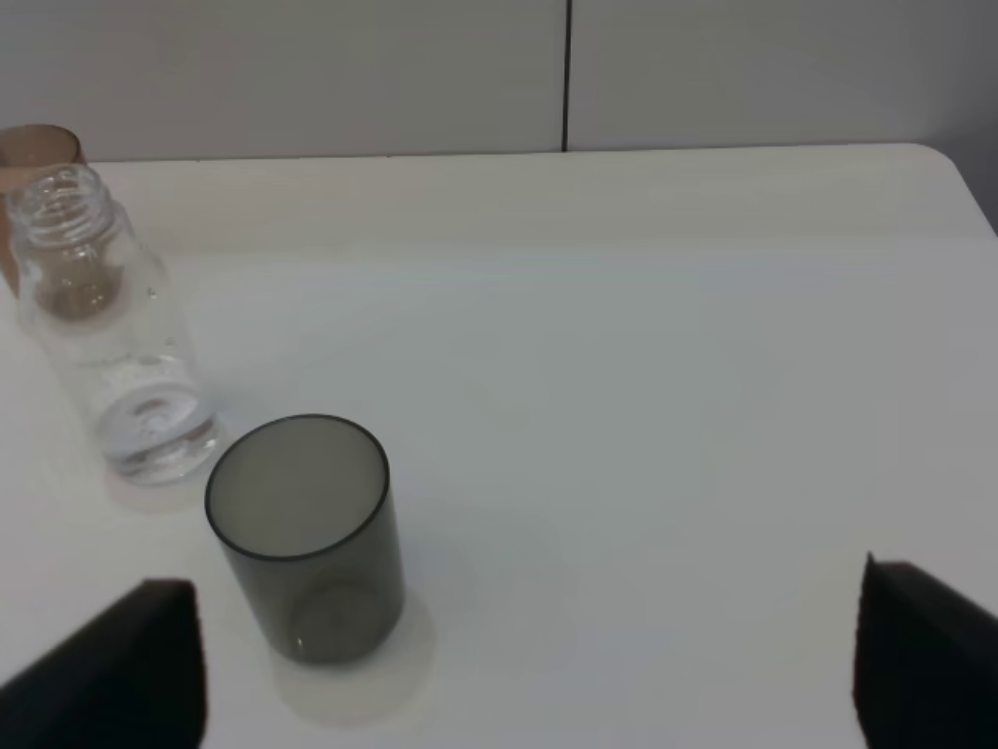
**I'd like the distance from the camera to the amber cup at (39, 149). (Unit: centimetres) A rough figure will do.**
approx. 53 centimetres

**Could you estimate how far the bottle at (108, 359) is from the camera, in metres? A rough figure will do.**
approx. 0.42 metres

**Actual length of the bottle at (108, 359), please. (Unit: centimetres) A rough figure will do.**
approx. 15 centimetres

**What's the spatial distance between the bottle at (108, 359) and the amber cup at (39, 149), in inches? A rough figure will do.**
approx. 7 inches

